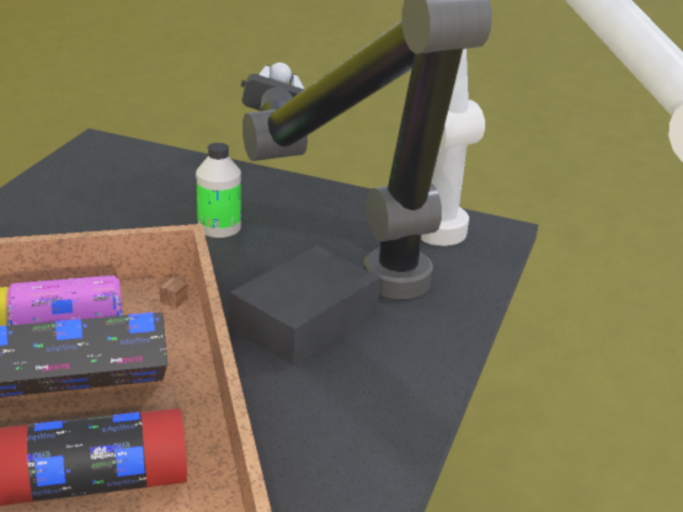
The box at 49,356 is how far from the camera in cm? No need to be exact. Don't use digits.
ninety-nine centimetres
The block at 174,293 is how far from the camera in cm? No need to be exact. Don't use digits.
one hundred twenty-seven centimetres
The bottle at 219,193 is how far from the camera in cm? No need to be exact. Don't use digits.
one hundred forty-one centimetres
The spot at pixel 44,484 is how far from the camera in cm? No need to be exact. Don't use digits.
ninety-four centimetres
The spot at pixel 517,363 is how far from the camera in cm? No need to be exact. Don't use digits.
two hundred twenty-eight centimetres
The spot at pixel 304,230 is how far from the camera in cm? No need to be exact. Don't use digits.
one hundred forty-eight centimetres
What distance is there between the block at 174,293 and the box at 49,356 in cm? No need to be exact. Don't use digits.
thirty centimetres
From this vantage point, how far off is the spot at pixel 75,392 in cm? No need to be exact. Don't use digits.
one hundred thirteen centimetres
